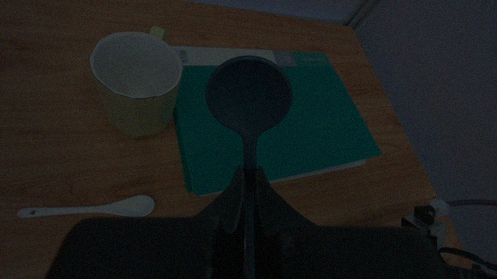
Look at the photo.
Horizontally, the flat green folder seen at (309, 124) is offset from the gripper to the right.
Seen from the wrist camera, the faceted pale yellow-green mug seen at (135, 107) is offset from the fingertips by 11.2 centimeters to the left.
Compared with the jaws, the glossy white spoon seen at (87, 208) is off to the left.
